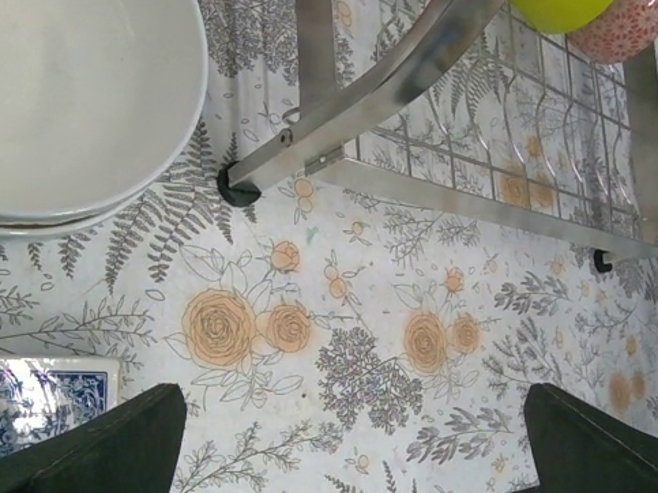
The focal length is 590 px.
Input: Robot, how far forward along the approach axis is the smooth white bowl near (x=4, y=94) from your fingertips?
A) 193 mm
B) 113 mm
Output: B)
Input: Which way should the end effector shift to line up with the yellow-green bowl near (x=561, y=15), left or right?
A) left
B) right
Output: B)
Input: How should I move, left or right, to get my gripper in line with the patterned bowl near (x=625, y=29)?
A) left
B) right
Output: B)
Input: Where does the smooth white bowl near (x=4, y=94) sit, left or right, with respect to the gripper?
A) right
B) left
Output: B)
Input: how far forward along the approach axis is the yellow-green bowl near (x=561, y=15) relative to the finger tips
A) 681 mm
B) 333 mm
Output: B)
Input: I'd like the distance from the camera to the patterned bowl near (x=625, y=29).
A) 421 mm
B) 758 mm
C) 1364 mm
Output: A)
